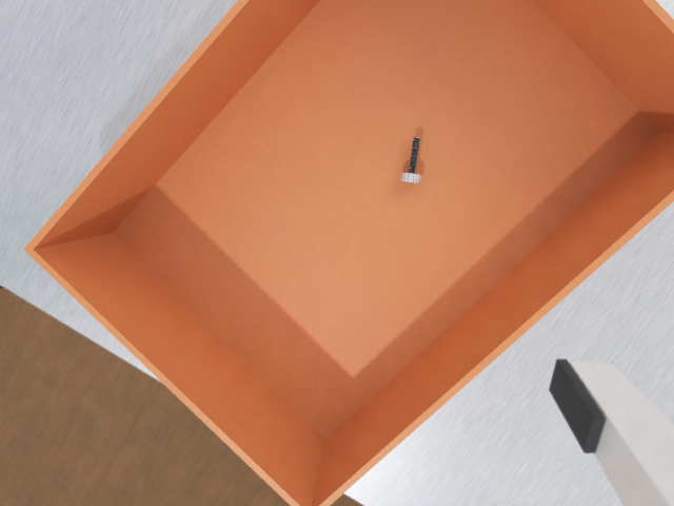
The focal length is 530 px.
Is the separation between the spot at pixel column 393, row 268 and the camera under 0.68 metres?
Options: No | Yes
Yes
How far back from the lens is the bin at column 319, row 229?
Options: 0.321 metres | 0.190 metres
0.321 metres
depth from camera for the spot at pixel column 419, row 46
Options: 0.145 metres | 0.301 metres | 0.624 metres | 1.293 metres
0.301 metres
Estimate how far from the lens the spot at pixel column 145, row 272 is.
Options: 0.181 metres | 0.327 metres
0.327 metres
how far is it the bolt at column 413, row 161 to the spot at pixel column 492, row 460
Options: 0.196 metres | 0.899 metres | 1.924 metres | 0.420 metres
0.196 metres
